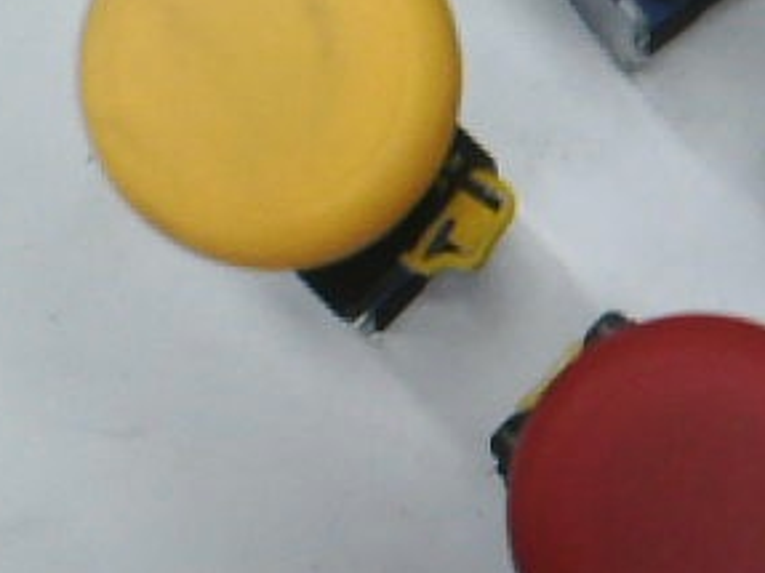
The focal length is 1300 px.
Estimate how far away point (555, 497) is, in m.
0.13
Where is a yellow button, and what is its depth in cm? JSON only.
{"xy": [270, 73], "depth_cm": 12.9}
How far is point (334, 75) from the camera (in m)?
0.13
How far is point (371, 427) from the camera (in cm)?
20.4
